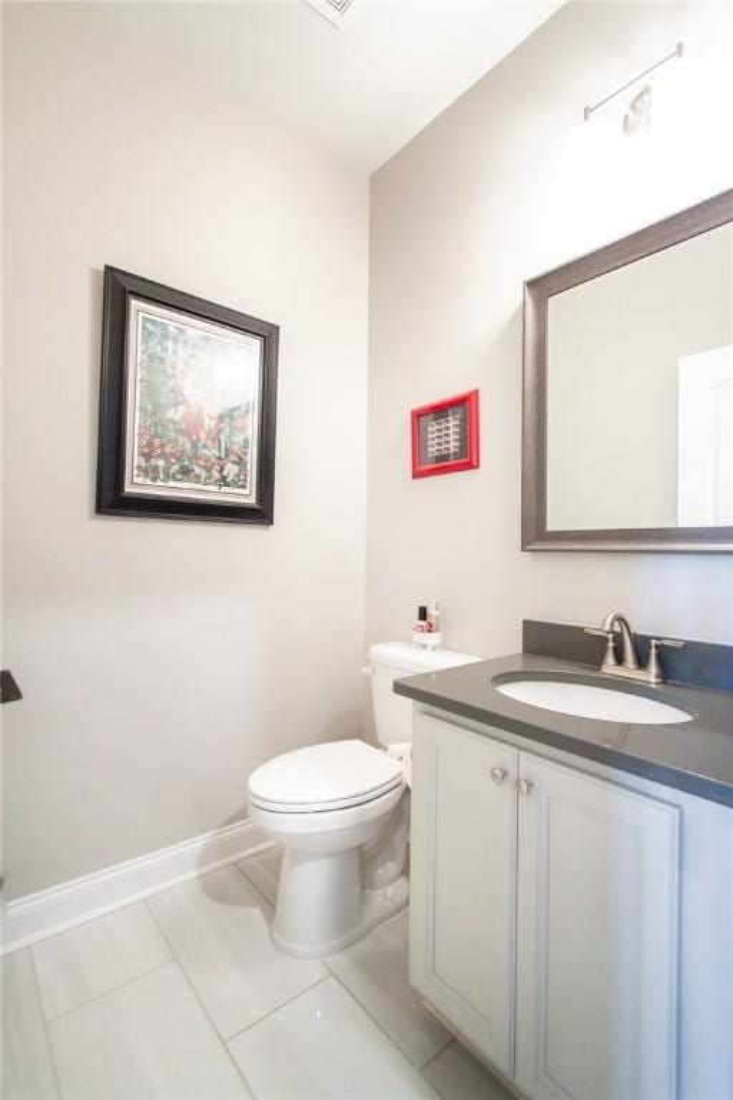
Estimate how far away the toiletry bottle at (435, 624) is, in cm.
166.8
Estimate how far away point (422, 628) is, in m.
1.665
